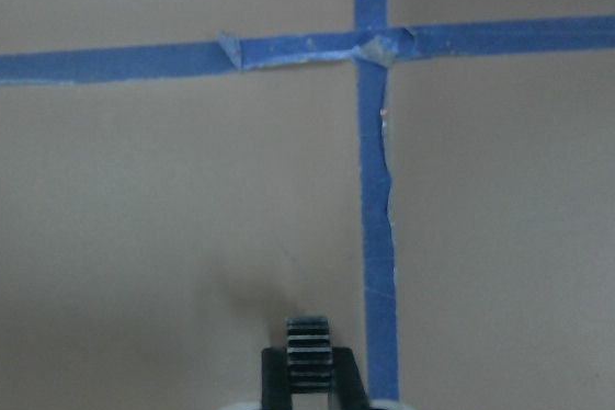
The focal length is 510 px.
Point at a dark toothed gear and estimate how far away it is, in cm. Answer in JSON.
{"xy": [309, 351], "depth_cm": 14.8}
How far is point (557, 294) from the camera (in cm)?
17.0
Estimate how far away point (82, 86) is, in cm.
15.9
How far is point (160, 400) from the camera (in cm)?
16.8
